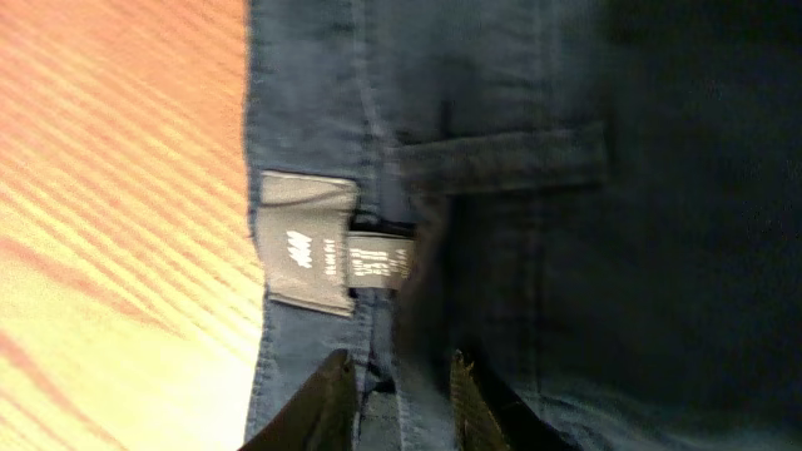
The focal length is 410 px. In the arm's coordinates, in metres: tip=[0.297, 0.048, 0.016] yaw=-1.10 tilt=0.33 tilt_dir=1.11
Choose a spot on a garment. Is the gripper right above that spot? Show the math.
Garment: pixel (578, 127)
Where the gripper would land: (420, 319)
Gap right in the picture: about 0.042 m
Gap up in the picture: about 0.057 m
Picture right, in the arm's axes = (cos(yaw), sin(yaw)) = (cos(-1.10), sin(-1.10)) = (0.454, -0.891)
Picture up, in the arm's axes = (-sin(yaw), cos(yaw)) = (0.891, 0.454)
Move = gap right * picture right + gap up * picture up = 0.042 * (0.454, -0.891) + 0.057 * (0.891, 0.454) = (0.070, -0.012) m
Target = tip + move = (0.297, 0.048) + (0.070, -0.012) = (0.367, 0.036) m
Length of the move = sqrt(0.070^2 + (-0.012)^2) = 0.071 m
Lined up (within 0.02 m)? 0.071 >= 0.02, so no
